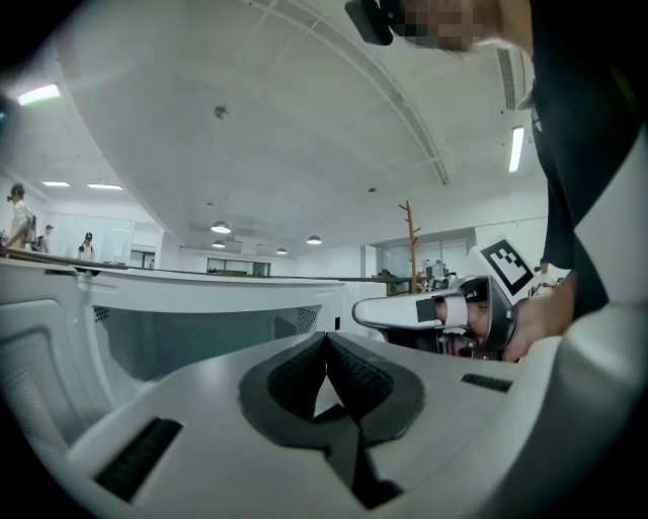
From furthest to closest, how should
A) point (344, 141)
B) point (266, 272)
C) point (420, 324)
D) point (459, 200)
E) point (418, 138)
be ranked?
point (266, 272)
point (459, 200)
point (344, 141)
point (418, 138)
point (420, 324)

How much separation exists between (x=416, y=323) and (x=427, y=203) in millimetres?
4658

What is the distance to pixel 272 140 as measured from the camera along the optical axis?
2448 mm

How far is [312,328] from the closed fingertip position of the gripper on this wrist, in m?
0.15

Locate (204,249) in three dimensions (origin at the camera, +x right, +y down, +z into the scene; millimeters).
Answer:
(-4959, -412, 5447)

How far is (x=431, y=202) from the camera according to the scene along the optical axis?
3.47 m

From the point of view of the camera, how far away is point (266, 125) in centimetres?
208.7

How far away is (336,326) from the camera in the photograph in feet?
0.80

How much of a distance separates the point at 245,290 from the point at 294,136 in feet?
10.81

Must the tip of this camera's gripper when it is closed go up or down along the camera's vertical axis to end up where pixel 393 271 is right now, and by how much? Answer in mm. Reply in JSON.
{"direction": "down", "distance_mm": 357}

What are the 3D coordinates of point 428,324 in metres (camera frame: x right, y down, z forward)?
(0.093, 0.057, 0.114)

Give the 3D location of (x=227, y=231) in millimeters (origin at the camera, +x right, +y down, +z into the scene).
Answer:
(-2523, -740, 3623)

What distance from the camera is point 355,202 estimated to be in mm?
4942

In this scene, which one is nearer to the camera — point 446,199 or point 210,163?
point 210,163

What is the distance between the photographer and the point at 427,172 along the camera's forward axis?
3126 millimetres

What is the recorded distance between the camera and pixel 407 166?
121.33 inches

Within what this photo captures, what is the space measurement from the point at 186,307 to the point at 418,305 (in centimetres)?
21.8

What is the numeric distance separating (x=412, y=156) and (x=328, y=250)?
4003mm

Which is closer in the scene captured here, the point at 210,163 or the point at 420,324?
the point at 420,324

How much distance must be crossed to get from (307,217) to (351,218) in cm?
173.6

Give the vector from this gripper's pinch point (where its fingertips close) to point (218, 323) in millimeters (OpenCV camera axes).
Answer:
(-265, 104, 208)

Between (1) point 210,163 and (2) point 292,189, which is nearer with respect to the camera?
(1) point 210,163

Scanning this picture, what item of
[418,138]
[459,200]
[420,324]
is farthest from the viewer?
[459,200]

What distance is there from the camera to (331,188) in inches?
163.42

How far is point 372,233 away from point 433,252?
2.27m

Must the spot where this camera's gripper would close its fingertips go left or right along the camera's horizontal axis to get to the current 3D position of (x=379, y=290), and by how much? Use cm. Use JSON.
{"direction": "right", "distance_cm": 9.7}

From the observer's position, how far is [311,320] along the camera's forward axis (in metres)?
0.25
